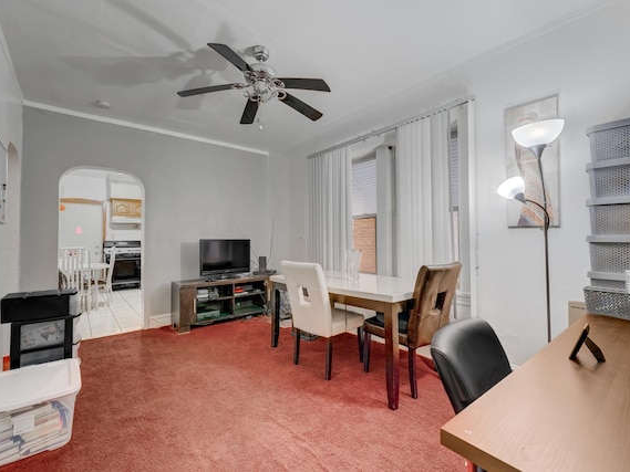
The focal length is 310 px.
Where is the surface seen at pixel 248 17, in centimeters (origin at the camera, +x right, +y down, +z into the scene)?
(-45, -149, 209)

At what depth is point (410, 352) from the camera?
7.33 ft

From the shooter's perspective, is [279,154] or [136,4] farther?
[279,154]

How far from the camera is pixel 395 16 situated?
2095 mm

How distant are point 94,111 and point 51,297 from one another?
95.2 inches

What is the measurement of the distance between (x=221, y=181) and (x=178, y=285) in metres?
1.71

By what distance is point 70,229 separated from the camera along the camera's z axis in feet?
22.6

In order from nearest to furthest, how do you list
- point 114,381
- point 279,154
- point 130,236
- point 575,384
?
point 575,384
point 114,381
point 279,154
point 130,236

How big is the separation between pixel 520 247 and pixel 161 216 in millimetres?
4055

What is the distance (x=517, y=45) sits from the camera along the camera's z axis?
2.37 meters

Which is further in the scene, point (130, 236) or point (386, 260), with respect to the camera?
point (130, 236)

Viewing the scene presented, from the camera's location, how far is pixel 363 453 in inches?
63.4

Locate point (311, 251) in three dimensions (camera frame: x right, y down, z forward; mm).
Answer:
(-50, 227, 4551)

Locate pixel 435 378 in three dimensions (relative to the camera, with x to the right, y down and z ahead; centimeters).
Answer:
(97, 115, 251)

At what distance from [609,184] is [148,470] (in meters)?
2.83

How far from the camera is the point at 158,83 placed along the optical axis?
2939mm

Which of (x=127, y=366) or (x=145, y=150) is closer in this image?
(x=127, y=366)

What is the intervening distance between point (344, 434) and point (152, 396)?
56.2 inches

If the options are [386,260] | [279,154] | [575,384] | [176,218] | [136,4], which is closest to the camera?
[575,384]

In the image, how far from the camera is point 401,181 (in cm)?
324

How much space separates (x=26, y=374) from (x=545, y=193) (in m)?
3.57

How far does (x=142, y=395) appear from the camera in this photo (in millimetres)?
2249

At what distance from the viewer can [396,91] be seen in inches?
122
